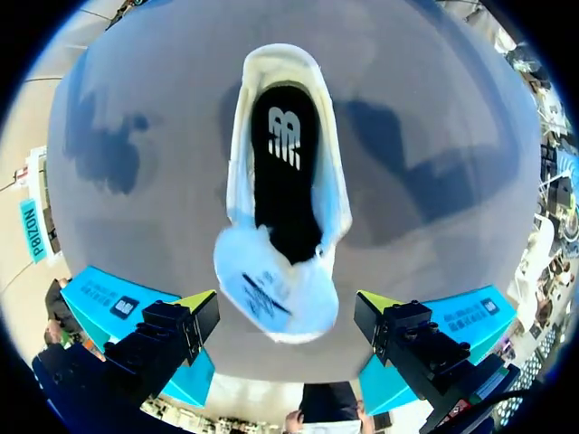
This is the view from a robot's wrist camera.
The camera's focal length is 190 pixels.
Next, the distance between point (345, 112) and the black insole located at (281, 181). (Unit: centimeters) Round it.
11 cm

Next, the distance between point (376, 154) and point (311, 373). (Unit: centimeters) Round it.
50 cm

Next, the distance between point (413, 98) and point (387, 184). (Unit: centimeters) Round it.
13 cm

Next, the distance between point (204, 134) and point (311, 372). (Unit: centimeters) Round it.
54 cm

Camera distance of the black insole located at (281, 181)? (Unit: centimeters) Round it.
18 cm

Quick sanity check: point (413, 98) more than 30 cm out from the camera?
No

